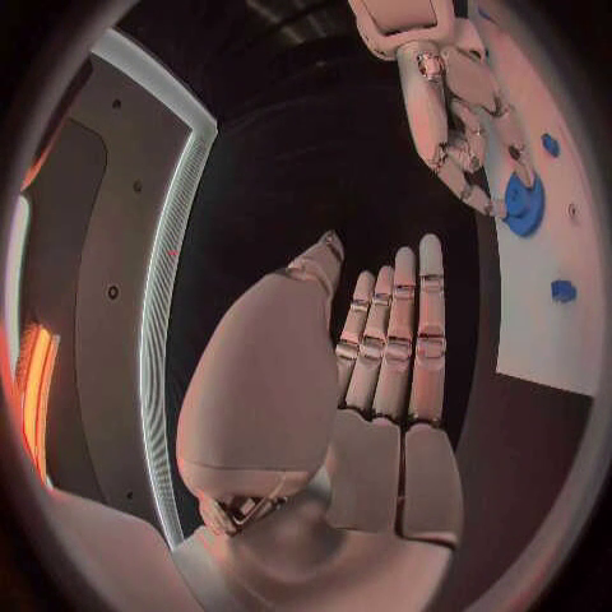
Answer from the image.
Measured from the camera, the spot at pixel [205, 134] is 1.038 metres away.
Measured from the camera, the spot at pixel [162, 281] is 0.924 metres away.
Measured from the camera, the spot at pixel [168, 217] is 0.916 metres away.
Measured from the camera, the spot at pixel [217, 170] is 0.983 metres away.
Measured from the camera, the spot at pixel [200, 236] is 0.935 metres away.
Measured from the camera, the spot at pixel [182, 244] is 1.026 metres away.
